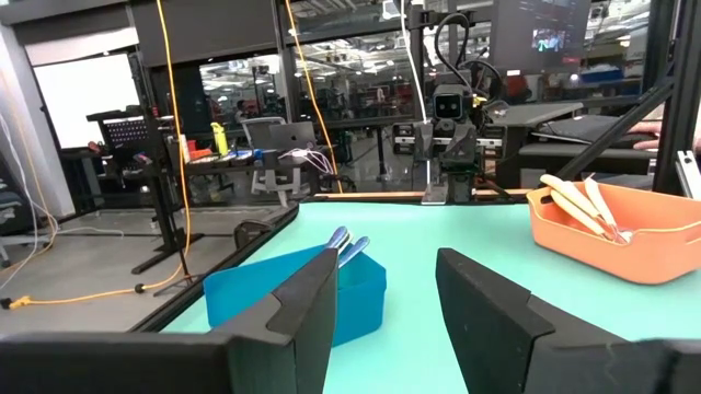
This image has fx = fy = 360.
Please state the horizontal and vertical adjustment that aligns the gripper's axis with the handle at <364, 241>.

Right 0.2 cm / down 14.8 cm

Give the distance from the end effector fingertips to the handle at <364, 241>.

About 34.4 cm

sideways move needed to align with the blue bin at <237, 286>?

Left 15.5 cm

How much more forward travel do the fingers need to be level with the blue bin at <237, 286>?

About 27.6 cm

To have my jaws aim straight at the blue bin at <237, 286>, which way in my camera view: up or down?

Down

